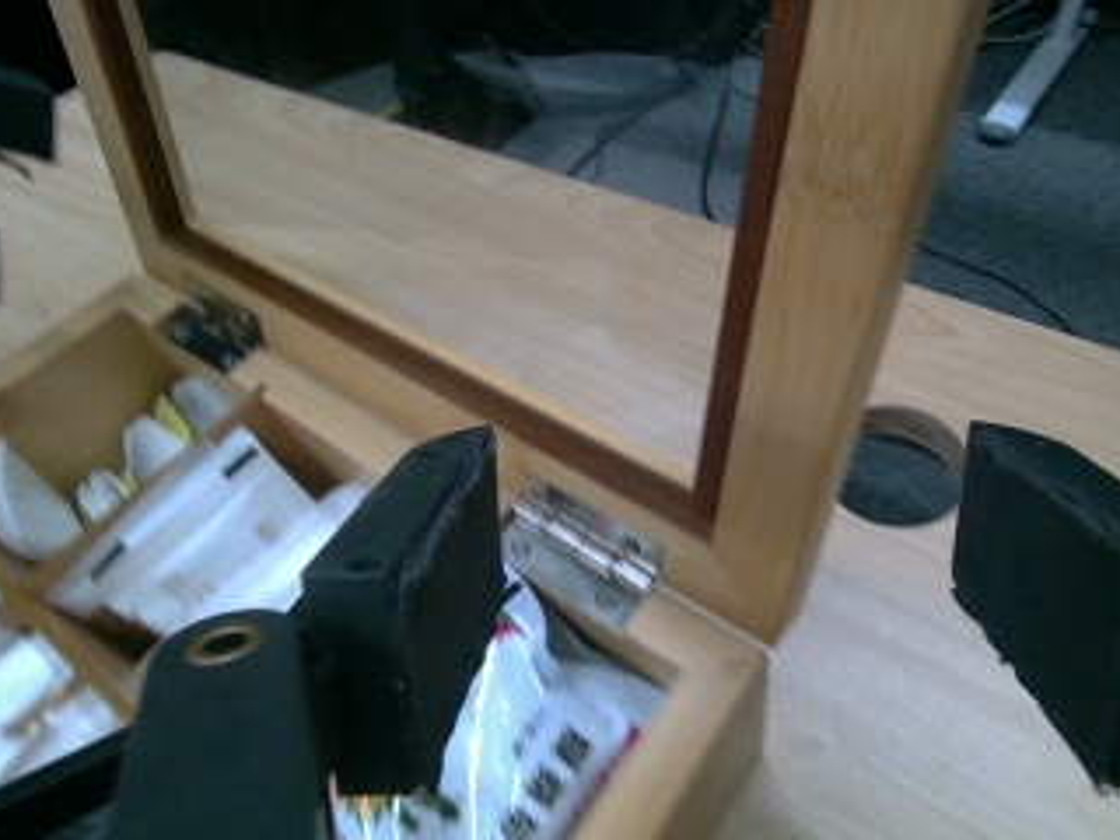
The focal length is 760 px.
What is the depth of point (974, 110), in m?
1.500
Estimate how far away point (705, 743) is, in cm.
13.9
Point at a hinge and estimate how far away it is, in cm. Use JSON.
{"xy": [568, 547], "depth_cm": 16.6}
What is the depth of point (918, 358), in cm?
28.5
